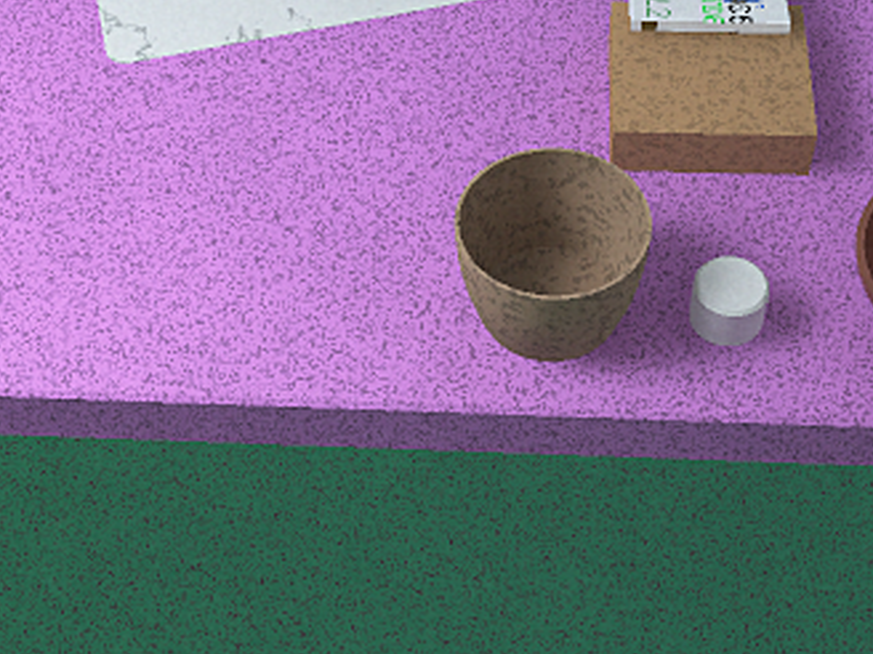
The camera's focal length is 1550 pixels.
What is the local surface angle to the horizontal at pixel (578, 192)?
83 deg
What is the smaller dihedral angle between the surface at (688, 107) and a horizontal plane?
0 deg
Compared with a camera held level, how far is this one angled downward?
54 deg
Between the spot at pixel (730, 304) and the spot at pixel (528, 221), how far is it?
3.2 inches
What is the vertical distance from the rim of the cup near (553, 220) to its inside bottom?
1.8 inches
